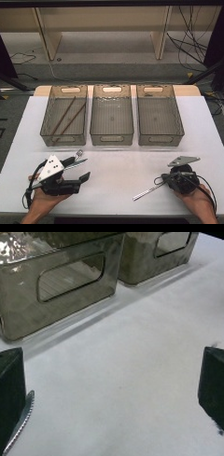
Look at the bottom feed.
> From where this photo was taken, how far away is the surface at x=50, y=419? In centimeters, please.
around 17.2 cm
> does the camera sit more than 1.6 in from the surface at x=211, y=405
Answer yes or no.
yes
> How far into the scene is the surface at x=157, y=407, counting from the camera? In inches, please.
around 7.6 in
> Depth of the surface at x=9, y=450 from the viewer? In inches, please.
around 6.0 in
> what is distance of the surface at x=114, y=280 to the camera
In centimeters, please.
around 28.9 cm
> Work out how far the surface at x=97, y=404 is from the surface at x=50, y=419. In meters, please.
around 0.036 m
